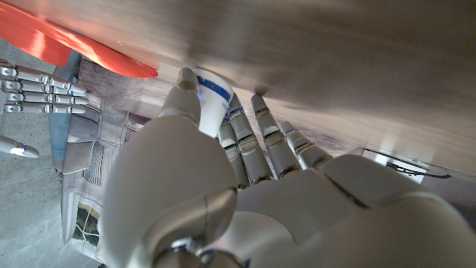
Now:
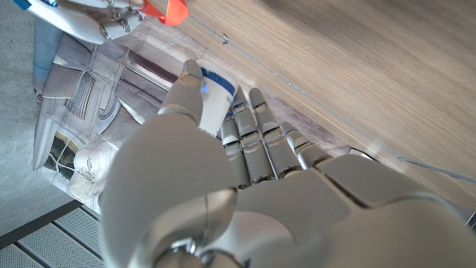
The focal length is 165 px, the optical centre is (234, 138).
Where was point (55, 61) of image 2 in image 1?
[69, 140]
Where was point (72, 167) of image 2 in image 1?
[97, 233]
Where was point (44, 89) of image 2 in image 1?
[63, 167]
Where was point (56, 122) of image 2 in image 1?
[78, 193]
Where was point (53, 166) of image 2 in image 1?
[80, 236]
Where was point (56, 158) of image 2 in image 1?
[82, 227]
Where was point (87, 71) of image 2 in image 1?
[96, 141]
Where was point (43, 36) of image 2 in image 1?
[56, 121]
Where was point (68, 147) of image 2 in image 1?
[90, 214]
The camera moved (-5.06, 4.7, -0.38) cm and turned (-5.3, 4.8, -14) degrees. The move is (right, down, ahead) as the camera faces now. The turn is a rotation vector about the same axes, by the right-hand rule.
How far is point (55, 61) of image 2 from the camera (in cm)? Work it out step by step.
Match in image 1: (69, 140)
Lens distortion: small, but non-square pixels can throw off triangulation
Estimated depth ≈ 72.6 cm
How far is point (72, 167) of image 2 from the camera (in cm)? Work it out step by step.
Match in image 1: (97, 233)
Lens distortion: small, but non-square pixels can throw off triangulation
Estimated depth ≈ 80.1 cm
